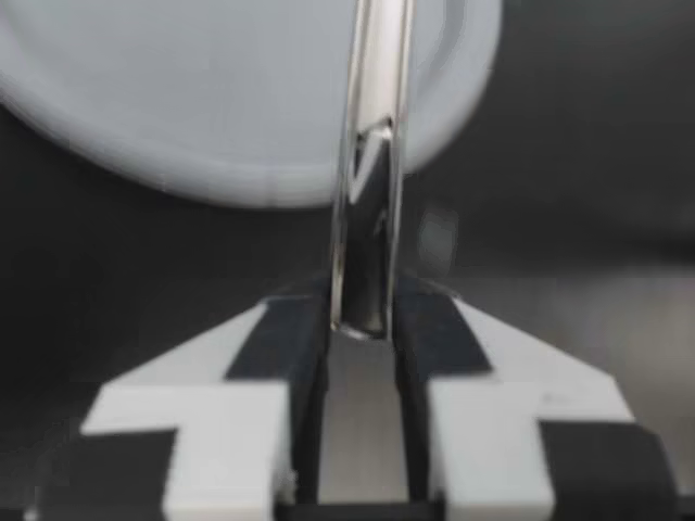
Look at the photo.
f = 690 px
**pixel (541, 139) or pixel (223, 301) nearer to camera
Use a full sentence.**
Between pixel (541, 139) and pixel (223, 301), the one more in the foreground is pixel (223, 301).

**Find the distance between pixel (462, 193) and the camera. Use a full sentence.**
Along the camera's viewing axis, pixel (462, 193) is 32 cm out.

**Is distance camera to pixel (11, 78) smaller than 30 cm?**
Yes

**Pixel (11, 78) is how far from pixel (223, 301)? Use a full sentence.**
The real-world distance between pixel (223, 301) and pixel (11, 78) is approximately 10 cm.

